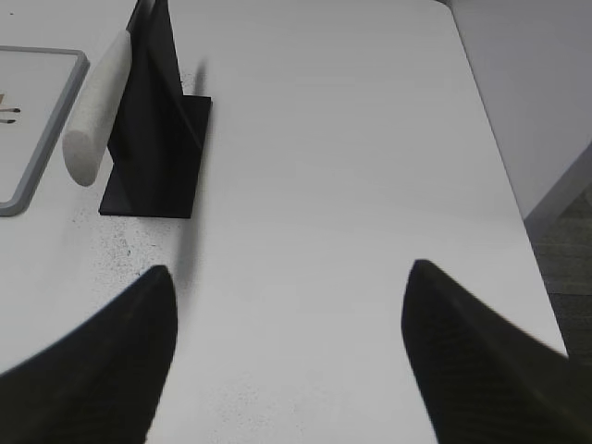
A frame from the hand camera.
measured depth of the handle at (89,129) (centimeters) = 25.3
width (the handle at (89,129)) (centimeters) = 2.2
